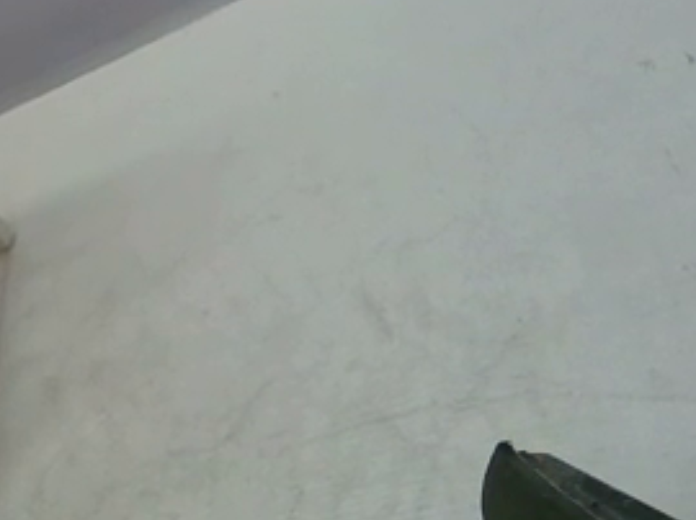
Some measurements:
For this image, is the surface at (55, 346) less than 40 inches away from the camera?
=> Yes
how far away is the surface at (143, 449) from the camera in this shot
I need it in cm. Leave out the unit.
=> 43.0
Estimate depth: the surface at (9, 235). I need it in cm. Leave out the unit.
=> 54.9
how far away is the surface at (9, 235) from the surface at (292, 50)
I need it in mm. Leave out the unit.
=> 185
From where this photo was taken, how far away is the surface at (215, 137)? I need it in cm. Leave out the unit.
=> 52.9
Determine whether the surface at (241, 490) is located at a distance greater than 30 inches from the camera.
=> No
